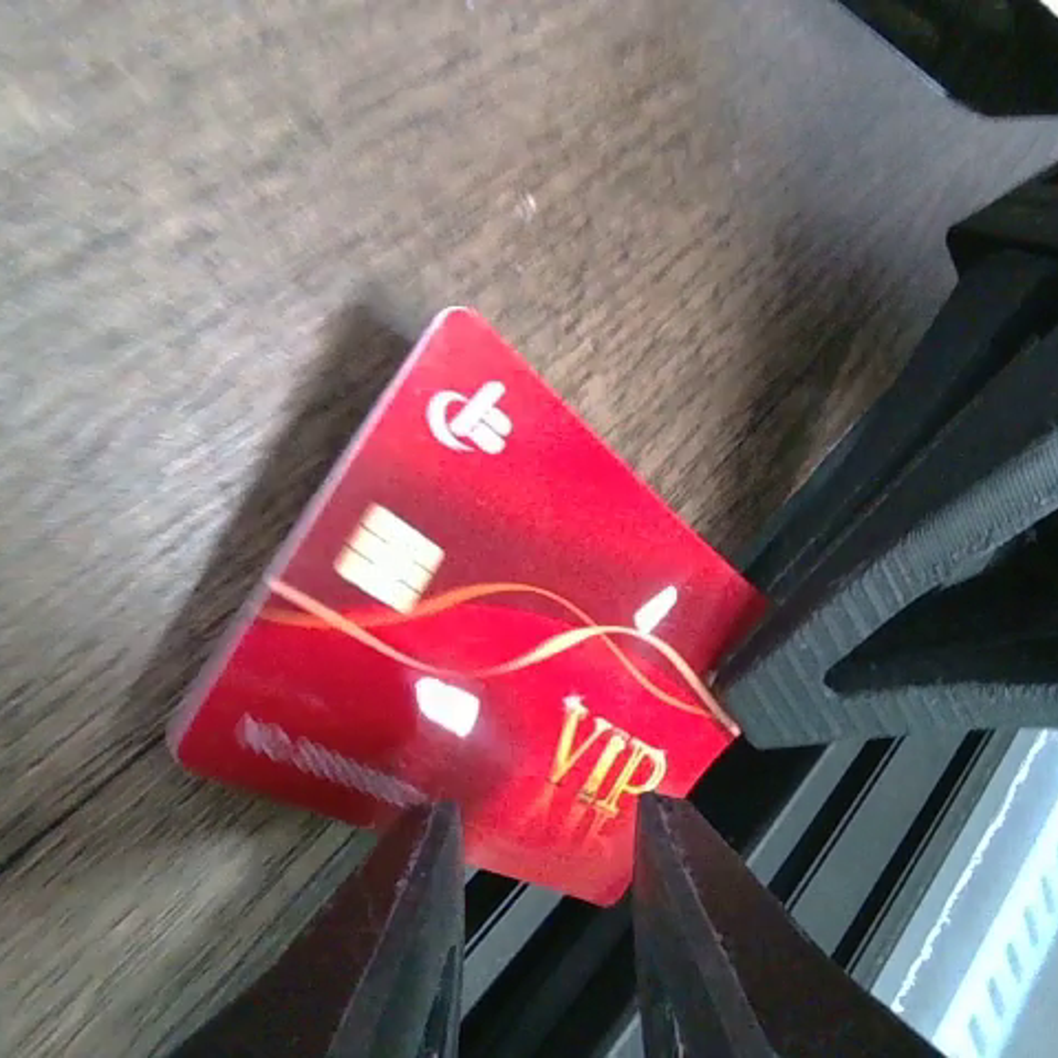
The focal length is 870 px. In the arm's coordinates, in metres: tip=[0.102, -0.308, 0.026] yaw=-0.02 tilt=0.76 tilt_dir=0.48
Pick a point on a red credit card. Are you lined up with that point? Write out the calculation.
Red credit card: at (483, 627)
Where the gripper would land if it went straight down: (465, 805)
Gap right in the picture ~ 0.000 m
Gap up in the picture ~ 0.024 m
Picture right, in the arm's axes = (cos(yaw), sin(yaw)) = (cos(-0.02), sin(-0.02)) = (1.000, -0.020)
Picture up, in the arm's axes = (-sin(yaw), cos(yaw)) = (0.020, 1.000)
Move = gap right * picture right + gap up * picture up = 0.000 * (1.000, -0.020) + 0.024 * (0.020, 1.000) = (0.000, 0.024) m
Target = tip + move = (0.102, -0.308) + (0.000, 0.024) = (0.102, -0.284) m
Distance to move = sqrt(0.000**2 + 0.024**2) = 0.024 m
Lined up (within 0.02 m)? 0.024 >= 0.02, so no
